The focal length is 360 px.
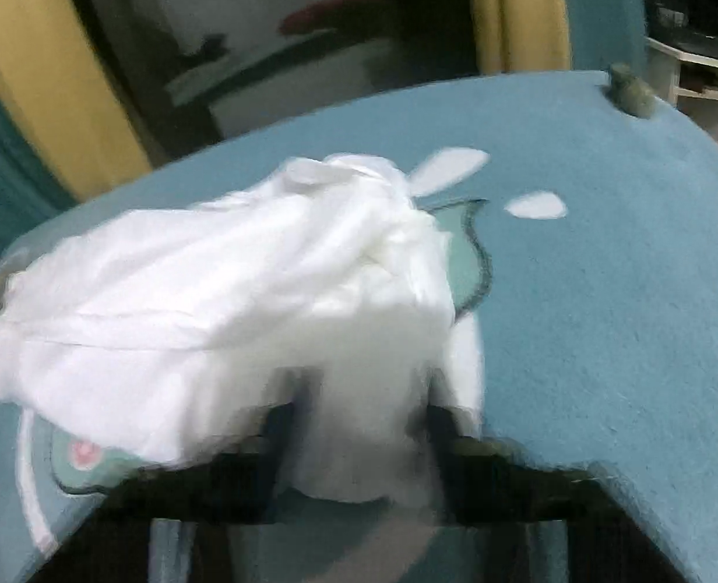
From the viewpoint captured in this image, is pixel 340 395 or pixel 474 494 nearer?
pixel 474 494

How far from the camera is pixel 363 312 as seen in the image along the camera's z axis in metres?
0.143

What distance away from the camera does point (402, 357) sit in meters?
0.130

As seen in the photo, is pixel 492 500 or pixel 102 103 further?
pixel 102 103

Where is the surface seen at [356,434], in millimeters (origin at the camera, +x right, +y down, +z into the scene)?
(-1, 49, 117)

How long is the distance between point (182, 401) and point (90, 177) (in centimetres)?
57.5

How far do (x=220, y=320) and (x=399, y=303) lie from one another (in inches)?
3.14

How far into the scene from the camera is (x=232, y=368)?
14.0cm

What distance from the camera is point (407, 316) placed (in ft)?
0.457

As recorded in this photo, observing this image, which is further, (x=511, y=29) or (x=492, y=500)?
(x=511, y=29)

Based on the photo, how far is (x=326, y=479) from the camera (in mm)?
113

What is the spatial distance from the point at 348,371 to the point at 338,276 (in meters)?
0.045

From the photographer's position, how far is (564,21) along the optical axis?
1.614ft

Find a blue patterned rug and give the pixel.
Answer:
(624, 322)

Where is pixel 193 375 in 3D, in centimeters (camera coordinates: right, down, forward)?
(-7.2, 3.7, 14.1)

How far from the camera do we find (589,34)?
526mm

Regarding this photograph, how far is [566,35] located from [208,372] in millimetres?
839

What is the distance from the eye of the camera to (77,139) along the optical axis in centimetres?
42.3
